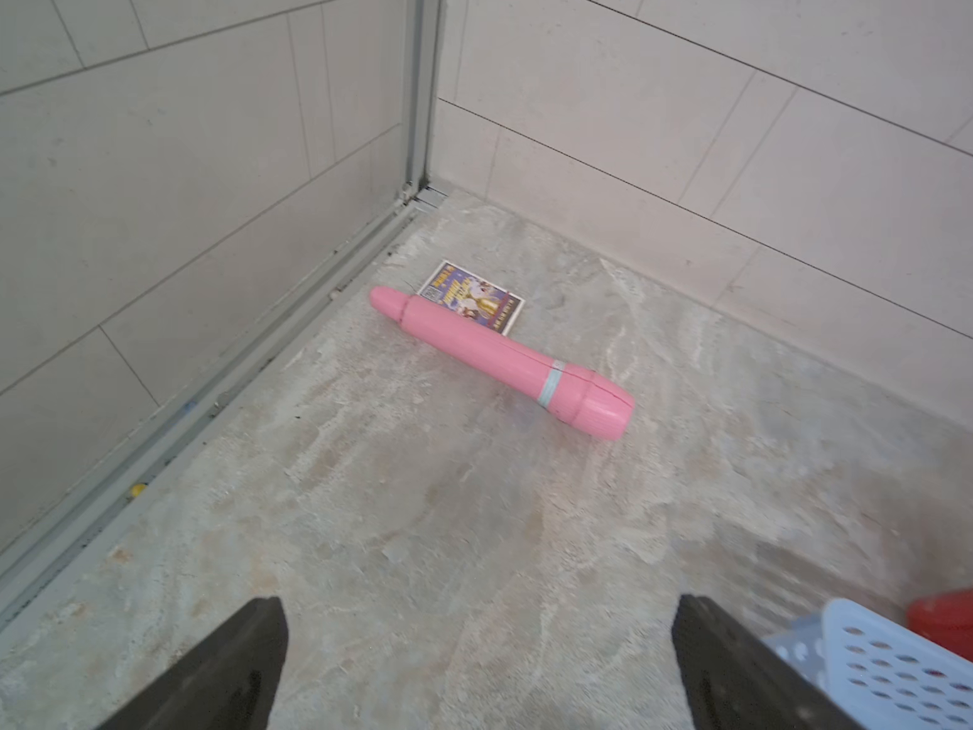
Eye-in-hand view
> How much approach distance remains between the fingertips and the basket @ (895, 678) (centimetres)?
7.5
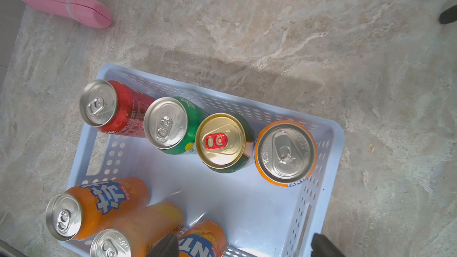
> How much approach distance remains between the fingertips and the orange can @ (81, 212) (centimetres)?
9.2
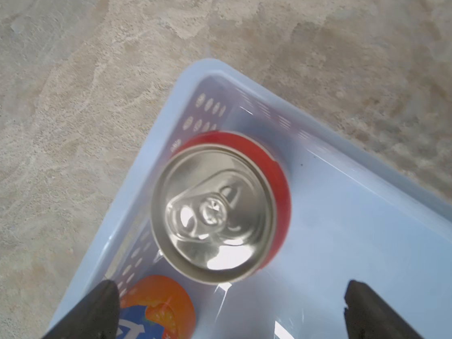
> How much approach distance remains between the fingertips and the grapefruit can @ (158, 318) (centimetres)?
5.5
